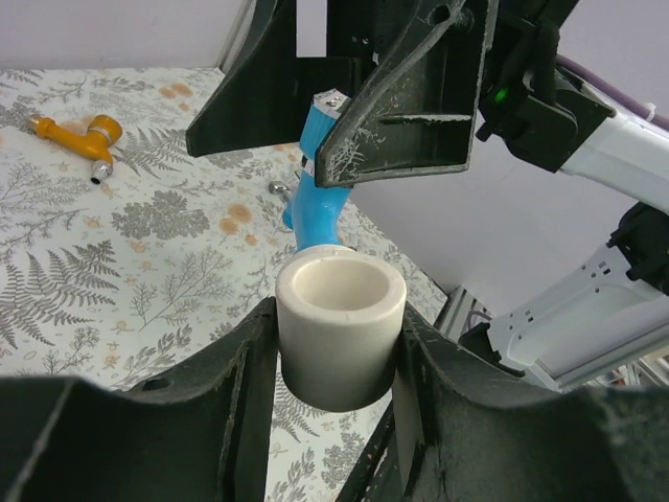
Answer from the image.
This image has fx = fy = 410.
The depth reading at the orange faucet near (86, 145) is 0.531 m.
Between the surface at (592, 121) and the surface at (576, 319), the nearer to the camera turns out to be the surface at (592, 121).
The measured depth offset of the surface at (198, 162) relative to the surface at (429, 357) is 0.579 m.
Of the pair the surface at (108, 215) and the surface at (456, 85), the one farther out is the surface at (108, 215).
